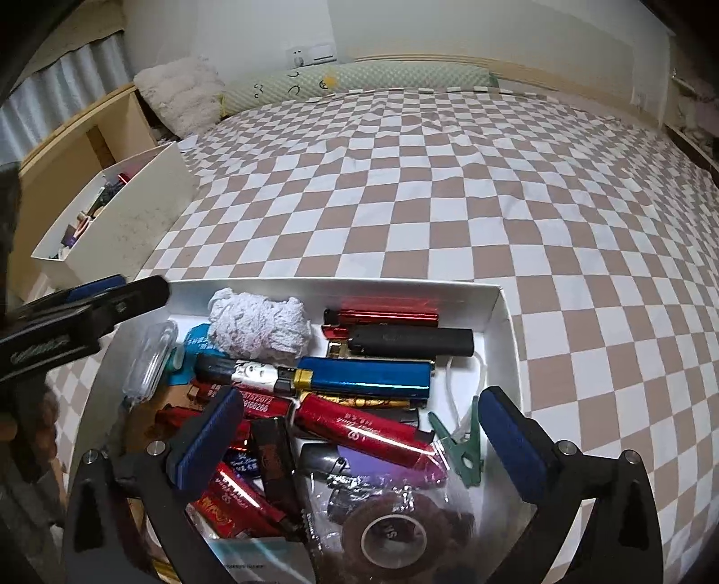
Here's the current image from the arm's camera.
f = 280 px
**Let me know the depth of the dark red lighter located at [359, 431]. Measure in centimeters. Leave out the unit.**
14.1

**Which would the camera see as farther away: point [484, 116] or point [246, 141]?**
point [246, 141]

**Does point [379, 280] sit beyond the 30 centimetres mark from the camera? Reply YES or NO.**
NO

**From the camera's point of view, which is nearer: point [432, 529] or point [323, 414]?**
point [432, 529]

**Who's closer to the camera, point [321, 227] or point [372, 117]?**
point [321, 227]

